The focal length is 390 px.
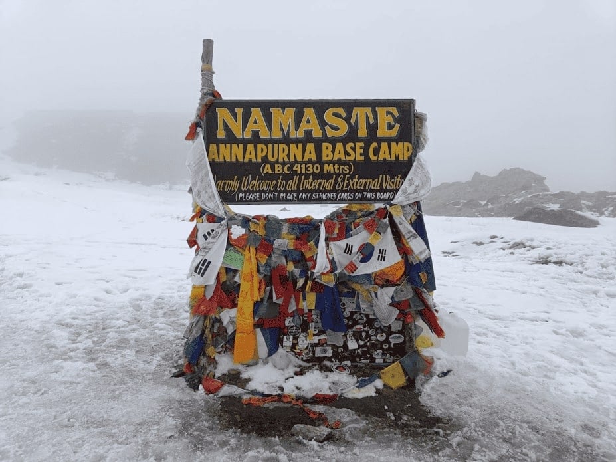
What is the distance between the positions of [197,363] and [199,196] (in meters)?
1.90

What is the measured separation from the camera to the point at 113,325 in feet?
19.2

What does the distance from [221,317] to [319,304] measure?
1.12 meters

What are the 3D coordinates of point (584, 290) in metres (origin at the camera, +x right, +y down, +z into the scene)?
(5.85, 1.27, 8.35)

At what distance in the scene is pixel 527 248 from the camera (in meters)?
12.2

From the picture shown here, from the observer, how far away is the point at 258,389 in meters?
4.16

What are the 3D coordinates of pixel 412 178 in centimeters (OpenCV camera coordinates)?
(116, -58, 436)

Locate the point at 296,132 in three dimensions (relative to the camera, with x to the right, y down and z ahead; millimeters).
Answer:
(-130, -1072, 4305)

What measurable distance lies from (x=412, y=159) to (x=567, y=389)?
3033mm

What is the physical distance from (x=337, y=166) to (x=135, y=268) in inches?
269

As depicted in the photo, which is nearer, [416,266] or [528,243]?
[416,266]

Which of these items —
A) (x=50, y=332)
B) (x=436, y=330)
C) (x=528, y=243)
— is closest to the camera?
(x=436, y=330)

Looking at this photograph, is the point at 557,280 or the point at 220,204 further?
the point at 557,280

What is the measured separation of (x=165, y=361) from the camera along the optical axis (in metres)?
4.81

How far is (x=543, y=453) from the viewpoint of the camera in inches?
130

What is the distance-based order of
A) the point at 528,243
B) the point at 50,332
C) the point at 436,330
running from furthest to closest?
the point at 528,243
the point at 50,332
the point at 436,330

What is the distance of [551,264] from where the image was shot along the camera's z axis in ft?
34.1

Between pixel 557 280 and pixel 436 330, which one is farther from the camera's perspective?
pixel 557 280

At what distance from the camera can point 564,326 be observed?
6.25 meters

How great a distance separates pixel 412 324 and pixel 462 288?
4611 millimetres

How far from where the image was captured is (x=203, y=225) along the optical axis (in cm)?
445

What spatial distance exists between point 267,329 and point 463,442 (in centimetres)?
220

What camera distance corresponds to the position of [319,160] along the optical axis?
434 cm
